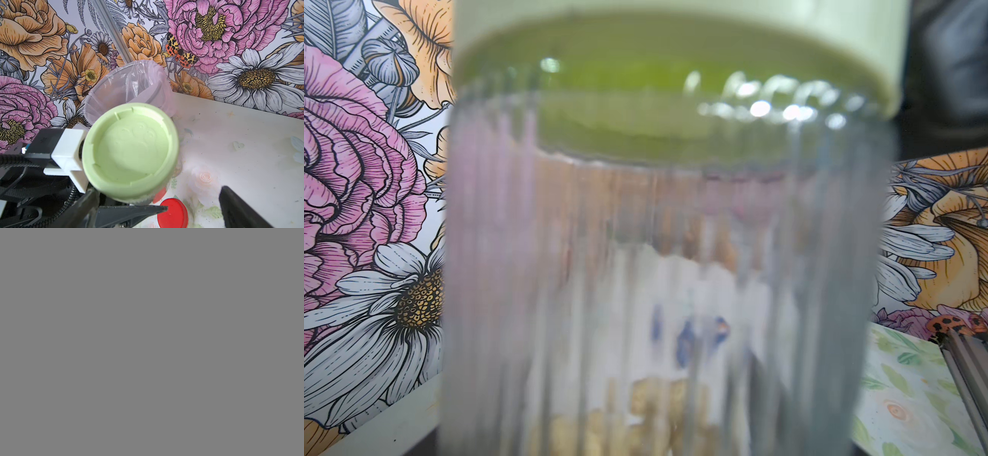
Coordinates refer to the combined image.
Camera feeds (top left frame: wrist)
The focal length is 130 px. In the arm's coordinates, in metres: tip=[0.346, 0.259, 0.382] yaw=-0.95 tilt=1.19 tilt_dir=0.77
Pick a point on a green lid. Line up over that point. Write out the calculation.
Green lid: at (132, 152)
Spot straight below the gripper: (160, 192)
Error right in the picture ≈ -0.021 m
Error up in the picture ≈ 0.027 m
Picture right, in the arm's axes = (cos(yaw), sin(yaw)) = (cos(-0.95), sin(-0.95)) = (0.582, -0.813)
Picture up, in the arm's axes = (-sin(yaw), cos(yaw)) = (0.813, 0.582)
Move = error right * picture right + error up * picture up = -0.021 * (0.582, -0.813) + 0.027 * (0.813, 0.582) = (0.010, 0.033) m
Target = tip + move = (0.346, 0.259) + (0.010, 0.033) = (0.356, 0.292) m
Length of the move = sqrt(0.010^2 + 0.033^2) = 0.034 m
Lined up to begin with (within 0.02 m)? 0.034 >= 0.02, so no
